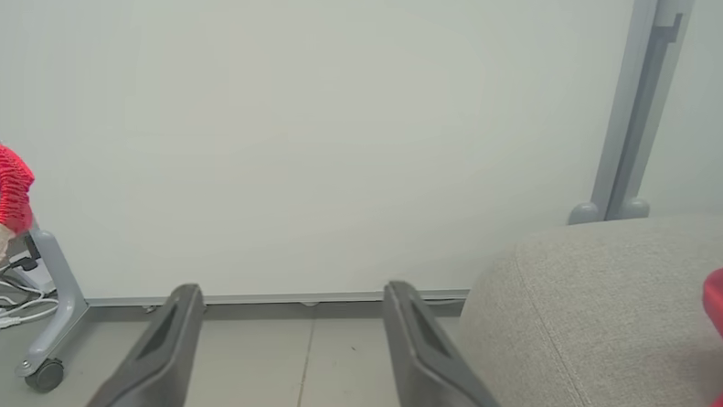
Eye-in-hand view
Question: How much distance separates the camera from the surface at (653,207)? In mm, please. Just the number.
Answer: 789

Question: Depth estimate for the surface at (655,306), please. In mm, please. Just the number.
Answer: 356

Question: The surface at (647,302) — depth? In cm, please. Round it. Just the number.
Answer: 36

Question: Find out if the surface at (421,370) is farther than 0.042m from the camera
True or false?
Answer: true

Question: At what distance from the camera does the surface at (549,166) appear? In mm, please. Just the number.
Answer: 748

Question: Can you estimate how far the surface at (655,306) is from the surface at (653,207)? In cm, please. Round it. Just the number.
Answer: 50

